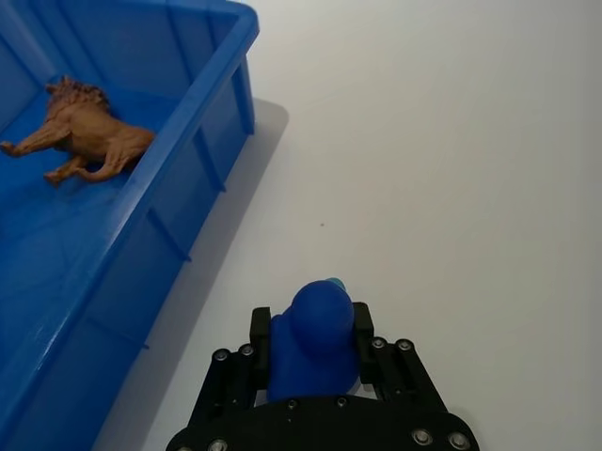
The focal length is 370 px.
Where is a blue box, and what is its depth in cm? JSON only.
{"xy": [202, 104], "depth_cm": 16.1}
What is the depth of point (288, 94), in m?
0.264
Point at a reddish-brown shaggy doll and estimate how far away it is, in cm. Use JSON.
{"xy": [83, 131], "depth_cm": 20.8}
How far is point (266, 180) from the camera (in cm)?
22.5
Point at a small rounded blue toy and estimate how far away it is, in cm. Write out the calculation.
Pixel: (313, 342)
Edges: (270, 342), (353, 335)
Apparent size = sqrt((353 - 270)^2 + (342 - 335)^2) = 83 px
True size: about 3.5 cm
Distance = focal length * true size / apparent size = 370 * 3.5 / 83 = 15.6 cm
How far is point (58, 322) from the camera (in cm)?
11.3
